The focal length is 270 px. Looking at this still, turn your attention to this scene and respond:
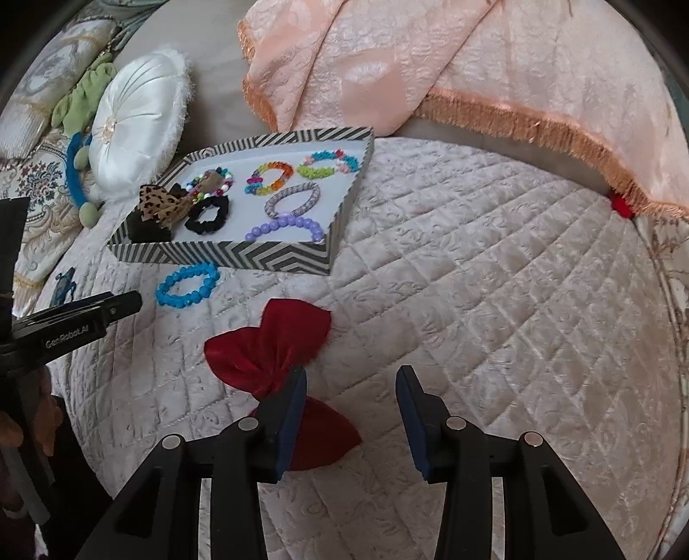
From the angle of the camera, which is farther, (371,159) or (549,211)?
(371,159)

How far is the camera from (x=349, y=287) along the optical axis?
19.8cm

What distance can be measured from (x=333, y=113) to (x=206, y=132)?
1.125 feet

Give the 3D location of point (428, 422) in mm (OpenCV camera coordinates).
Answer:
(27, 38, 78)

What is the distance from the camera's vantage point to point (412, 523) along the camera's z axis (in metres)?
0.10

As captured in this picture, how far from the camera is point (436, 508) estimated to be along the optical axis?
106 mm

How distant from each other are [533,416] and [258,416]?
0.515 feet

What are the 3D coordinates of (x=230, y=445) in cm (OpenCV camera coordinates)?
(-3.4, 4.1, 6.4)

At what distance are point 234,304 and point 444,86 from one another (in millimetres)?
370

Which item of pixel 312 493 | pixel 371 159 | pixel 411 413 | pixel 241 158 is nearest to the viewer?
pixel 411 413

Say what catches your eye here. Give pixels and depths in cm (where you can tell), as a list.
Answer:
- striped tray (224, 255): 20.6 cm
- peach fringed cloth (452, 65)
- red bow (276, 349): 15.3 cm
- blue bead bracelet (187, 284)

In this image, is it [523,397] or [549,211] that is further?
[549,211]

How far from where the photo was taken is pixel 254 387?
138mm

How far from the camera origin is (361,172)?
24.9 centimetres

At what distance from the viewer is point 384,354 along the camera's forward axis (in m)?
0.17

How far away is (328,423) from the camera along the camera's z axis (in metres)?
0.13

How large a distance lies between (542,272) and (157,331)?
1.126ft

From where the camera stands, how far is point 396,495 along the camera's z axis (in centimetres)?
11.5
